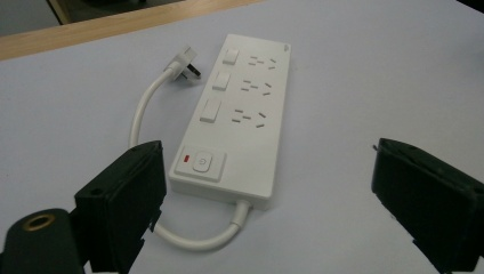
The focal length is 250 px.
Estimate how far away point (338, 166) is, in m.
0.244
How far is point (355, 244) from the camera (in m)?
0.201
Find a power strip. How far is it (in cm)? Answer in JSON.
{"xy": [223, 170], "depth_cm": 20.5}
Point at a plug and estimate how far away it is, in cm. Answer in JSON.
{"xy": [182, 59], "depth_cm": 26.9}
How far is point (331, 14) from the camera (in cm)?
42.0
